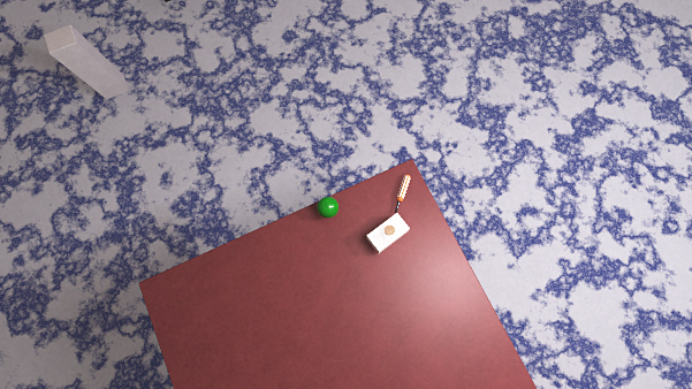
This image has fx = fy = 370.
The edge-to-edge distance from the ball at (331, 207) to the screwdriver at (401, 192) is 6 in.
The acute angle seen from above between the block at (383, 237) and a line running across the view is 37°.
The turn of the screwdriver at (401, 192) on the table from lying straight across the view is 70°.
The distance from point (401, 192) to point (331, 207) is 7 in.
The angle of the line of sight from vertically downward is 17°.
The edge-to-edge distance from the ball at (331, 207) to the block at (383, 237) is 4 in.
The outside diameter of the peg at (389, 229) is 1 in.
